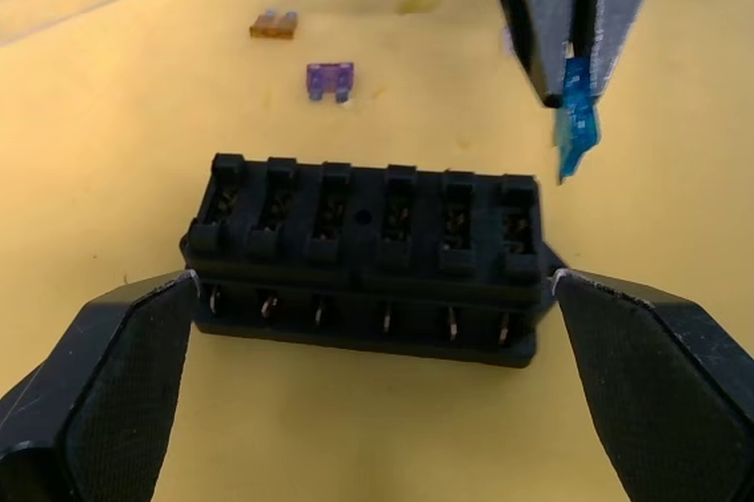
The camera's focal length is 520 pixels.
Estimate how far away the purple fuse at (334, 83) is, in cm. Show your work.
Actual size ≈ 1.8 cm
Edges: (307, 83), (353, 83)
Apparent size = 353 − 307 = 46 px
Distance from the camera = focal length × actual size ÷ apparent size = 520 × 1.8 ÷ 46 = 20.3 cm
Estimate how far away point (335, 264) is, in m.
0.130
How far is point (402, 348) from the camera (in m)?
0.142
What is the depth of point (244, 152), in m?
0.190
